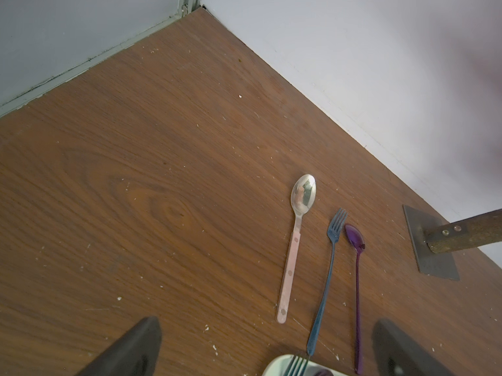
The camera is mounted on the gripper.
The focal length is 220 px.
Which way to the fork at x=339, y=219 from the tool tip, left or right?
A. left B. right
B
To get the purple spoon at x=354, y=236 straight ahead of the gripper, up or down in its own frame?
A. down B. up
A
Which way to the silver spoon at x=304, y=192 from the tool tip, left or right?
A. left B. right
B
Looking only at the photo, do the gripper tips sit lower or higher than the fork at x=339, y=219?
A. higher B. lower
B
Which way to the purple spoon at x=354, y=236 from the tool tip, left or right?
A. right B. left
A
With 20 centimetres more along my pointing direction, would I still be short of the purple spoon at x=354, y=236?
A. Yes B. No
A
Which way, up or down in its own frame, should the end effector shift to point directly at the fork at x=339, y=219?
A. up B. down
B
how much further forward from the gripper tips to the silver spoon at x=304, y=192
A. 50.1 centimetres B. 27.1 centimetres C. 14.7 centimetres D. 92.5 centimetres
B
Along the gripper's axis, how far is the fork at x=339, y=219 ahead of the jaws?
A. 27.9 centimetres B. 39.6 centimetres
A
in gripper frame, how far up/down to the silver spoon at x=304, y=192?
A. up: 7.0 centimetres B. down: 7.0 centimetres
B
